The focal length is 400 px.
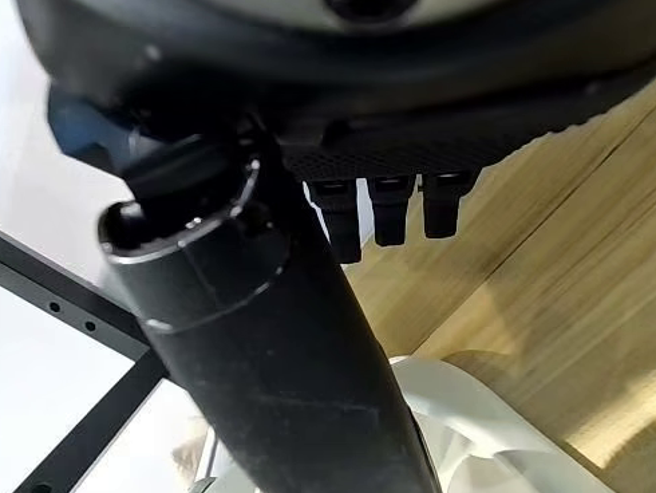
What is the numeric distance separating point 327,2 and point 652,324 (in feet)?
0.543

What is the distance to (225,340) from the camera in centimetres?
5.8

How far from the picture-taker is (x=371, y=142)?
2.43 inches

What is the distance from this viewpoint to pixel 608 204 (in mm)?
196

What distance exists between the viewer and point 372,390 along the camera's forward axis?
6.9 cm

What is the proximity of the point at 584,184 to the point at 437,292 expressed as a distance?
0.092 meters

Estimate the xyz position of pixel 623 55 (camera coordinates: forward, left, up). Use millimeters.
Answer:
(52, -37, 24)

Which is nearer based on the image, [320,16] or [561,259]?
[320,16]

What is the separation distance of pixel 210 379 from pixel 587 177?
207 millimetres

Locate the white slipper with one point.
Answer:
(520, 476)

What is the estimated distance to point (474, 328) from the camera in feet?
0.768

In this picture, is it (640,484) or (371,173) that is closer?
(371,173)

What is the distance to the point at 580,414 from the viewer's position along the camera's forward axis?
0.486ft

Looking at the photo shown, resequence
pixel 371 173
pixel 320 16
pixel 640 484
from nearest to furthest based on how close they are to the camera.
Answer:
pixel 320 16 → pixel 371 173 → pixel 640 484

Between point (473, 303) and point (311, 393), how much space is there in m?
0.189

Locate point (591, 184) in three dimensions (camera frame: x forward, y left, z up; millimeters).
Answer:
(199, -129, 31)

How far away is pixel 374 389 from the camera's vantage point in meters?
0.069

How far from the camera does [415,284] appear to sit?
0.238 m
